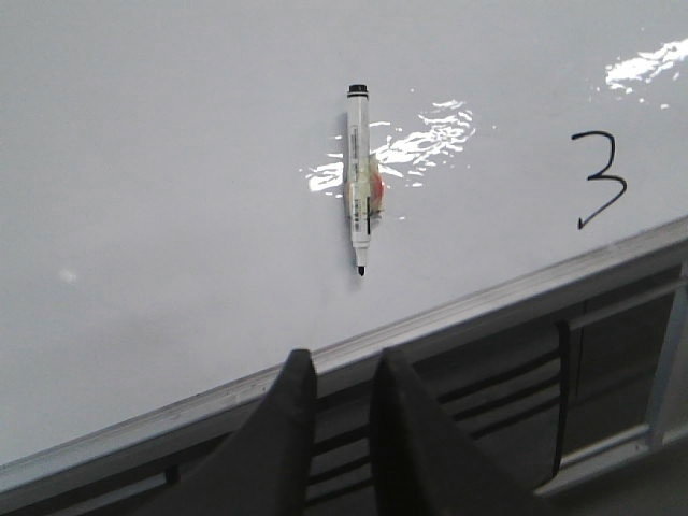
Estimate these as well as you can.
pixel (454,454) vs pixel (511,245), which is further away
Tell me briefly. It's pixel (511,245).
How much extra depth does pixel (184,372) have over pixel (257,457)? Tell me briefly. Approximately 32.8 cm.
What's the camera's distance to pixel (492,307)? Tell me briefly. Roughly 42.3 cm.
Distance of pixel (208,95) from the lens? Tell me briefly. Close to 38.7 cm.
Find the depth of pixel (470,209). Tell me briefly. Looks like 41.8 cm.
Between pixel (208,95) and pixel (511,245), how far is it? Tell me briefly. ~26.0 cm
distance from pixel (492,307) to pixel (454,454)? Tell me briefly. Best guess: 36.3 cm.
